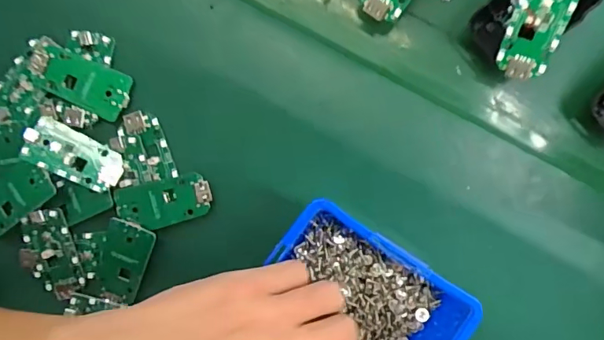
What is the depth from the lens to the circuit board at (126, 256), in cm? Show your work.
Opposite edges: (135, 223), (109, 298)
Real size parallel to the image plane ≈ 5.3 cm
Apparent size = √((135 - 109)² + (298 - 223)²) = 79 px
Focal length ≈ 470 px
Depth = focal length × real size / apparent size = 470 × 5.3 / 79 = 31.5 cm
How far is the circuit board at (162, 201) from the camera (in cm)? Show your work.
Opposite edges: (116, 214), (211, 193)
Real size parallel to the image plane ≈ 6.4 cm
Apparent size = √((211 - 116)² + (214 - 193)²) = 97 px
Depth = focal length × real size / apparent size = 470 × 6.4 / 97 = 31.0 cm
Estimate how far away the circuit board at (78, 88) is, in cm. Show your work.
Opposite edges: (39, 59), (129, 102)
Real size parallel to the image plane ≈ 6.6 cm
Apparent size = √((129 - 39)² + (102 - 59)²) = 100 px
Depth = focal length × real size / apparent size = 470 × 6.6 / 100 = 31.0 cm
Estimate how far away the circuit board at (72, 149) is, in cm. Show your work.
Opposite edges: (23, 132), (121, 177)
Real size parallel to the image plane ≈ 7.1 cm
Apparent size = √((121 - 23)² + (177 - 132)²) = 108 px
Depth = focal length × real size / apparent size = 470 × 7.1 / 108 = 30.9 cm
